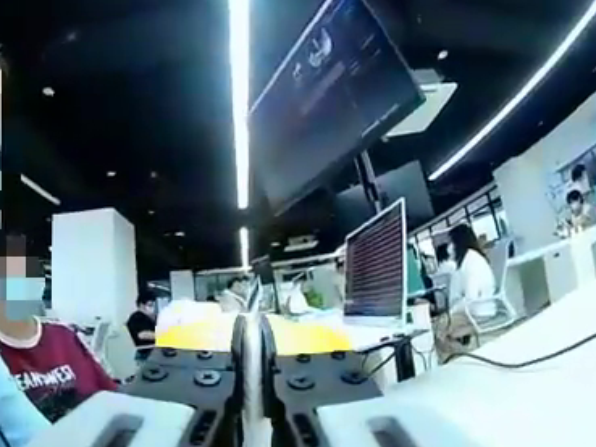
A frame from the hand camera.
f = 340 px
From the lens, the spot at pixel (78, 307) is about 3.9 metres away.
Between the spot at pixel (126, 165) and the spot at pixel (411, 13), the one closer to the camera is the spot at pixel (411, 13).
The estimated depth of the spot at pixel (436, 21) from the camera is 2.5 metres.
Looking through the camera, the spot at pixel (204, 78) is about 2.8 metres away.
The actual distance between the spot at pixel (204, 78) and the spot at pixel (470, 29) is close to 2.6 metres.
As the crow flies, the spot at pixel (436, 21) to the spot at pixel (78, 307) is 5.4 metres.
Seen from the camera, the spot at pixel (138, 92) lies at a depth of 2.7 metres.
